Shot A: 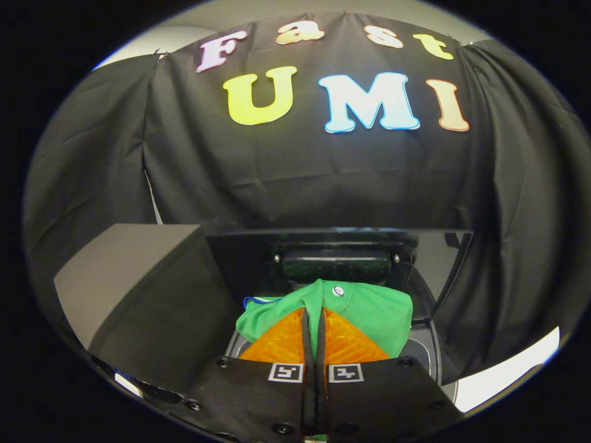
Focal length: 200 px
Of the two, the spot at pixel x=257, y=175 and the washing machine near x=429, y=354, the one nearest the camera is the washing machine near x=429, y=354.
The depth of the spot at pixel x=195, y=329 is 23.6 cm.
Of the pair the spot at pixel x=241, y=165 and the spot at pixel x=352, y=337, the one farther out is the spot at pixel x=241, y=165.
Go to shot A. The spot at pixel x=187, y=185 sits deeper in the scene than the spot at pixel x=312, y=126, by 17.3 cm.
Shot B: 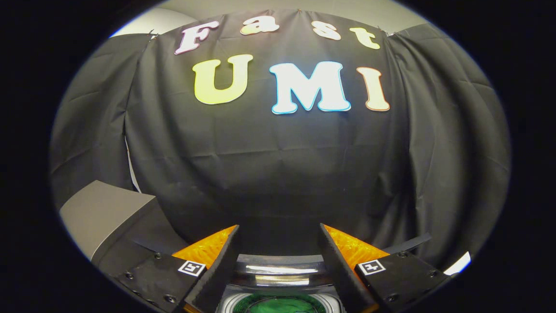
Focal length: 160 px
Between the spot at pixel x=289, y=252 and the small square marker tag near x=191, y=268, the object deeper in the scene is the spot at pixel x=289, y=252.
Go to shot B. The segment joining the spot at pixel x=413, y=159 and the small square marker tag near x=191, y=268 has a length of 82.8 cm.
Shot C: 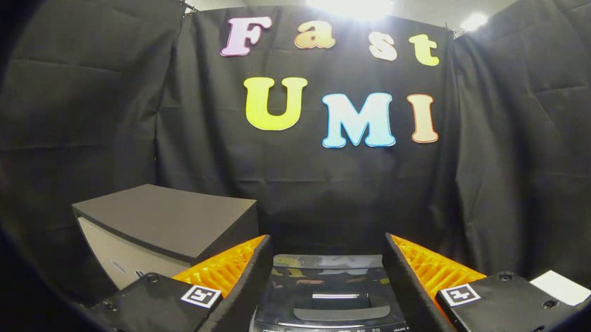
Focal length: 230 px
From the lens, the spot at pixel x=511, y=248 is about 57.1 cm away.
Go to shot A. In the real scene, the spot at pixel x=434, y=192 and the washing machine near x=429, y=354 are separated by 69.2 cm, point to point.
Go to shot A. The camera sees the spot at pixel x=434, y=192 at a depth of 65.7 cm.
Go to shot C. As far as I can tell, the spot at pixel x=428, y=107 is 102.0 cm from the camera.
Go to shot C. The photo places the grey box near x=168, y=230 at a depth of 35.5 cm.
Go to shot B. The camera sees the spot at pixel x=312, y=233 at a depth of 78.4 cm.
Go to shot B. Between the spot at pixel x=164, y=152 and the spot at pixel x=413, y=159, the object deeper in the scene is the spot at pixel x=164, y=152.
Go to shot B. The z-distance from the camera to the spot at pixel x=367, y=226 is 81.4 cm.
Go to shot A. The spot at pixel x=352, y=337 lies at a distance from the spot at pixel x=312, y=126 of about 76.8 cm.
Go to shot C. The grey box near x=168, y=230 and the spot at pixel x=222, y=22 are 137.4 cm apart.
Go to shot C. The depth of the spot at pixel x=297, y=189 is 109.3 cm.
